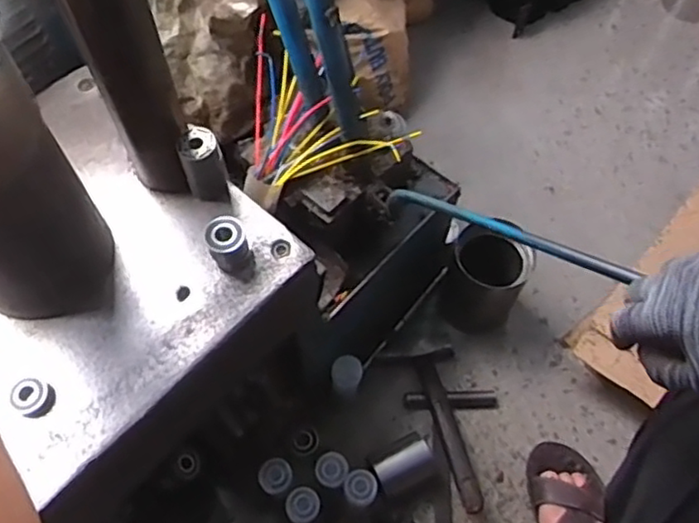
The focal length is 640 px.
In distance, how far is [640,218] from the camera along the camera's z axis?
1178 mm

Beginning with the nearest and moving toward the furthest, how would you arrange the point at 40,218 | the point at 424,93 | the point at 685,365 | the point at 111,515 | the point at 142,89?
the point at 685,365 < the point at 40,218 < the point at 142,89 < the point at 111,515 < the point at 424,93

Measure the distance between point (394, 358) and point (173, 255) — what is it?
0.426 metres

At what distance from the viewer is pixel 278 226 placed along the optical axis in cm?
65.1

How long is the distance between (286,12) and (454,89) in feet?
2.392

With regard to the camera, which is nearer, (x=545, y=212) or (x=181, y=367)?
(x=181, y=367)

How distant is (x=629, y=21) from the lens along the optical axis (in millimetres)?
1443

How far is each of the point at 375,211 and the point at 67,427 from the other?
1.374 feet

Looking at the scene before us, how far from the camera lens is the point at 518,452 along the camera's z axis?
977 mm

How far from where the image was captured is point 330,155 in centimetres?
77.2

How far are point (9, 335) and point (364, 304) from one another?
56.7 cm

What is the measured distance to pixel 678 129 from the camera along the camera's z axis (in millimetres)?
1296

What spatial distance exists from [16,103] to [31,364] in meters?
0.253

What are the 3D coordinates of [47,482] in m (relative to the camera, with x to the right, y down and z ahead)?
(-0.251, 0.184, 0.533)

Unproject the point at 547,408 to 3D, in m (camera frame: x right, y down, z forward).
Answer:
(0.308, 0.229, 1.008)

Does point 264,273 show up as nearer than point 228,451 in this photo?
Yes

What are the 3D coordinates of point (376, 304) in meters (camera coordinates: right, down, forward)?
(0.044, 0.071, 1.055)

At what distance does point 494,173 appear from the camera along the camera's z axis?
3.942 ft

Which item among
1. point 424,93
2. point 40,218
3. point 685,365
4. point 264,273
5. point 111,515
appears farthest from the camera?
point 424,93

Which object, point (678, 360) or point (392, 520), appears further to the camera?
point (392, 520)

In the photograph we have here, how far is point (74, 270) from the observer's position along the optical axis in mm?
559

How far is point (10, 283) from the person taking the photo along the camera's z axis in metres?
0.543

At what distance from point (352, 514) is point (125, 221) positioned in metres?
0.518
